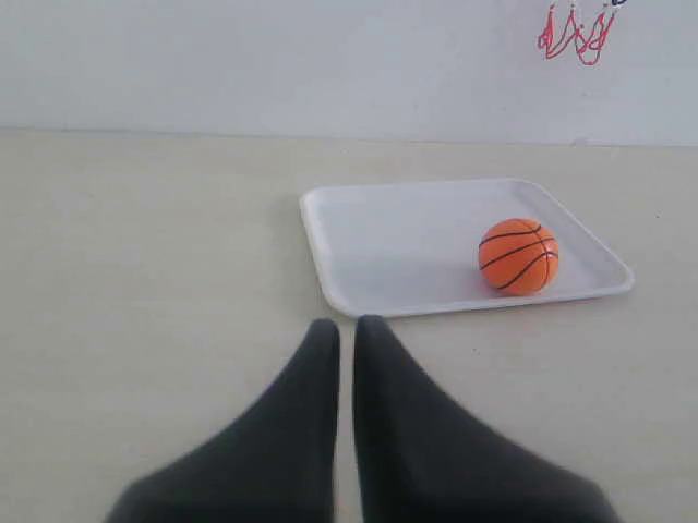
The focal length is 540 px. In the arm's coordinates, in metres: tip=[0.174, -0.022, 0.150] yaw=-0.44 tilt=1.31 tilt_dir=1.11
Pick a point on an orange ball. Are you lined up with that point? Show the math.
Orange ball: pixel (518, 256)
Going straight down, the gripper lands: below the picture
Error right in the picture ≈ 0.139 m
Error up in the picture ≈ 0.243 m
Picture right, in the arm's axes = (cos(yaw), sin(yaw)) = (cos(-0.44), sin(-0.44)) = (0.905, -0.426)
Picture up, in the arm's axes = (-sin(yaw), cos(yaw)) = (0.426, 0.905)
Move = error right × picture right + error up × picture up = 0.139 × (0.905, -0.426) + 0.243 × (0.426, 0.905) = (0.229, 0.161) m
Target = tip + move = (0.174, -0.022) + (0.229, 0.161) = (0.403, 0.139) m
Distance to move = √(0.229² + 0.161²) = 0.280 m
Lined up (within 0.02 m)? 0.280 ≥ 0.02, so no
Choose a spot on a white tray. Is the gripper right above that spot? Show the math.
White tray: pixel (404, 241)
Going straight down, the gripper lands: below the picture
Error right in the picture ≈ 0.064 m
Error up in the picture ≈ 0.315 m
Picture right, in the arm's axes = (cos(yaw), sin(yaw)) = (cos(-0.44), sin(-0.44)) = (0.905, -0.426)
Picture up, in the arm's axes = (-sin(yaw), cos(yaw)) = (0.426, 0.905)
Move = error right × picture right + error up × picture up = 0.064 × (0.905, -0.426) + 0.315 × (0.426, 0.905) = (0.192, 0.258) m
Target = tip + move = (0.174, -0.022) + (0.192, 0.258) = (0.366, 0.236) m
Distance to move = √(0.192² + 0.258²) = 0.322 m
Lined up (within 0.02 m)? 0.322 ≥ 0.02, so no
